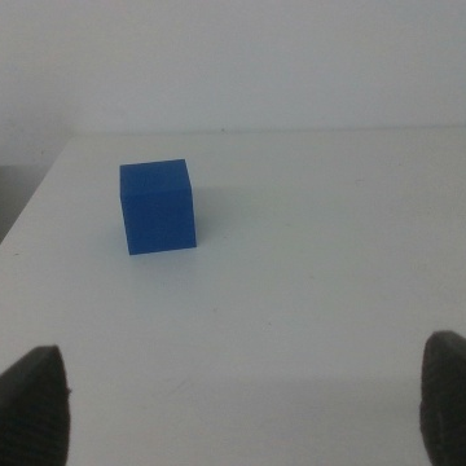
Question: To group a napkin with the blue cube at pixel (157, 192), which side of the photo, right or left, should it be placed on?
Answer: left

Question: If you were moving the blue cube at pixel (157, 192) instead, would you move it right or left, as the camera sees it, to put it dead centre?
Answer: right

